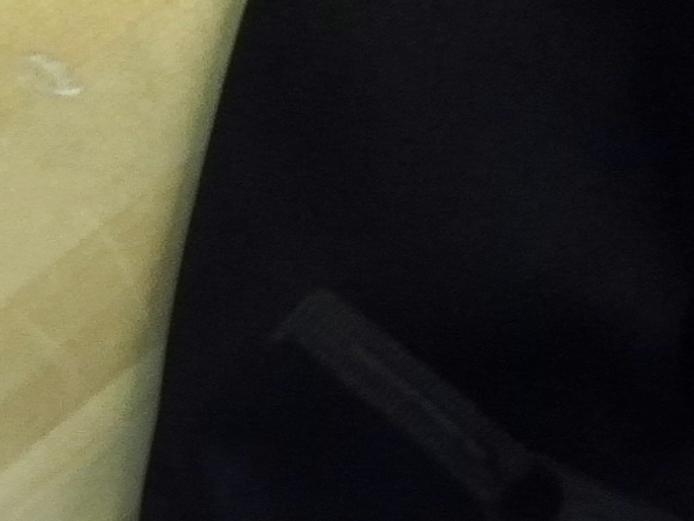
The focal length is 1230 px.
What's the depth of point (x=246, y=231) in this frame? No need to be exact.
I'd say 224 millimetres.
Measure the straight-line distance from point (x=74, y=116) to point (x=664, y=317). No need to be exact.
About 111 millimetres apart.
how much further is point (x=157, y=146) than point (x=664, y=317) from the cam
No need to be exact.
About 38 millimetres further away.
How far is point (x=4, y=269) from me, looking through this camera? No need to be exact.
Around 227 millimetres.
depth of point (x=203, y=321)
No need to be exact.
That's 230 millimetres.
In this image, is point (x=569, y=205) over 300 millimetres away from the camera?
No
